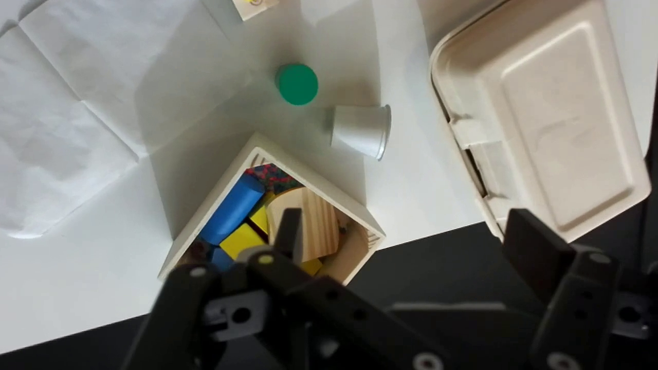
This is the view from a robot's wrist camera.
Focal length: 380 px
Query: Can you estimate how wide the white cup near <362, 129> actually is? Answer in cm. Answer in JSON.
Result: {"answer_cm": 4.7}
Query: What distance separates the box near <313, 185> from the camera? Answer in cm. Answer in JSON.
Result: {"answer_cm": 29.0}
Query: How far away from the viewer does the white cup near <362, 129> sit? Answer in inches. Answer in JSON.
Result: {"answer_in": 12.0}
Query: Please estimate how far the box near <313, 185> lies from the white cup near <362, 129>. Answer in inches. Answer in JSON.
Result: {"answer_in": 2.4}
